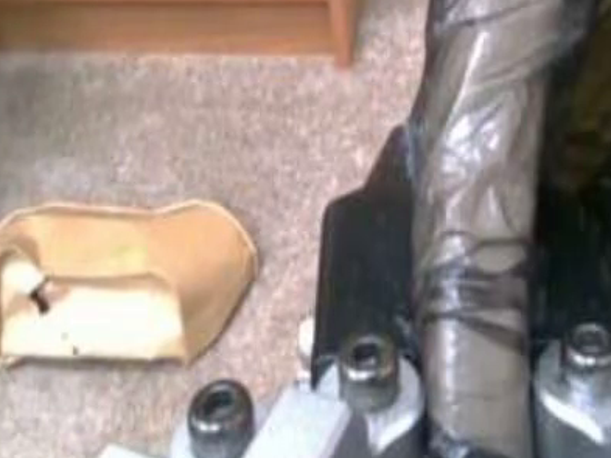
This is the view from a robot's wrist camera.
How much extra depth does pixel (341, 73) have over pixel (114, 244)?
0.137 m
How much extra depth does pixel (117, 69) have over pixel (238, 204)?
0.107 m
How far away does pixel (355, 103) sit from the point where this was shot?
0.695 m
distance pixel (114, 244) and pixel (117, 69)
0.222 m
Not the pixel distance, the real one: how far is pixel (202, 312) from pixel (341, 73)?
0.237 m
